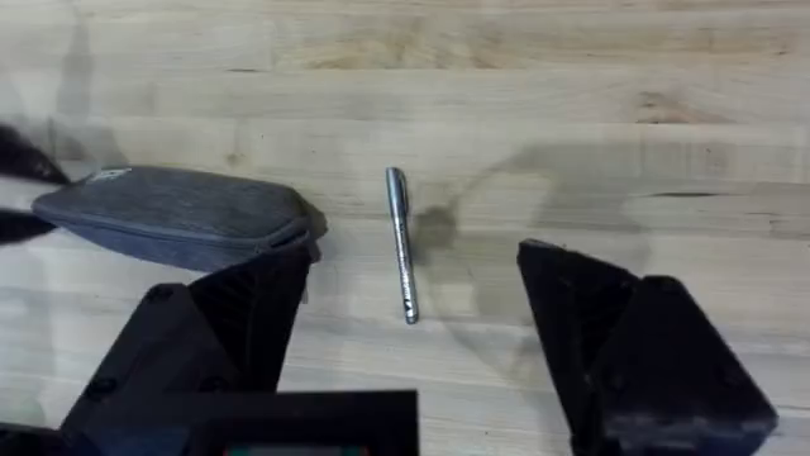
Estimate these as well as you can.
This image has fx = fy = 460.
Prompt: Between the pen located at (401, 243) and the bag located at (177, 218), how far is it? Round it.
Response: Around 18 cm

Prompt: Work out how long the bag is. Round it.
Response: Around 22 cm

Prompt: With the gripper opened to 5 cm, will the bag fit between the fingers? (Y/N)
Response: N

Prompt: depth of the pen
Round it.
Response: Around 42 cm

